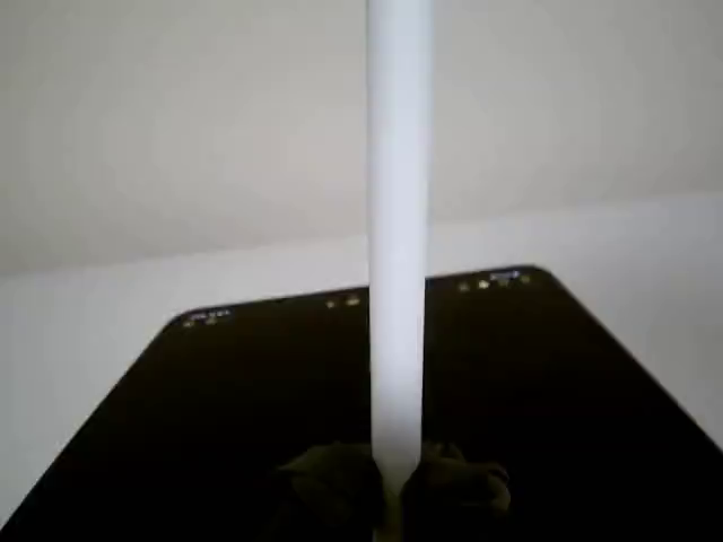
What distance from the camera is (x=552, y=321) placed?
0.172 meters

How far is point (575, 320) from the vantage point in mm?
171

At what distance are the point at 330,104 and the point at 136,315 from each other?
21.7 centimetres

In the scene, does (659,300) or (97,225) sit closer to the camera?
(659,300)

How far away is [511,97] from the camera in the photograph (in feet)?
0.976

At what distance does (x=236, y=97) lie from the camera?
1.034 feet

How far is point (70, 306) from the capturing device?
315mm

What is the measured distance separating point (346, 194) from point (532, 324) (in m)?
0.208

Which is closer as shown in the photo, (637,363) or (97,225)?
(637,363)

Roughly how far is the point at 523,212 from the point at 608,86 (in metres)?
0.104

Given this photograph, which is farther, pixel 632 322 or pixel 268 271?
pixel 268 271

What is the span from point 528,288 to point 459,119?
0.563 ft

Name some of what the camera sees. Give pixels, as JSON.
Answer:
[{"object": "apple pencil", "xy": [398, 226]}, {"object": "ipad", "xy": [202, 419]}]

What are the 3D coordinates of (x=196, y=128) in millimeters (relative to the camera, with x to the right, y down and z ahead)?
(-112, -141, 329)

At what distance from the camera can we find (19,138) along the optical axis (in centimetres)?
34.5

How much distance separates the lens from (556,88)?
11.48 inches

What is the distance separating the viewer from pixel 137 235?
1.238ft

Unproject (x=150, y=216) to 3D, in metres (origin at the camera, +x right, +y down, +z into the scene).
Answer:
(-0.168, -0.075, 0.367)
